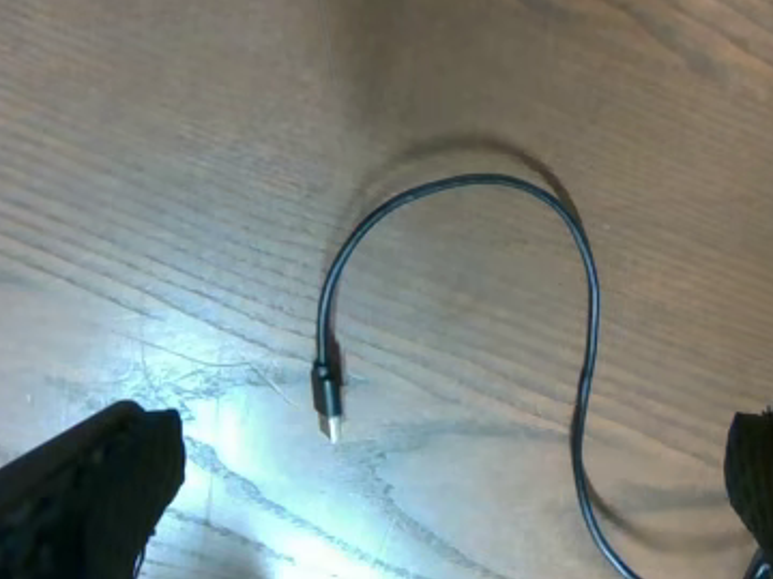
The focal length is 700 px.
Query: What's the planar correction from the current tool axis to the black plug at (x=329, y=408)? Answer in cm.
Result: 5.7 cm to the left, then 14.5 cm down
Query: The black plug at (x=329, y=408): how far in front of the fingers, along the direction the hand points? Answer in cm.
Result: 16.3 cm
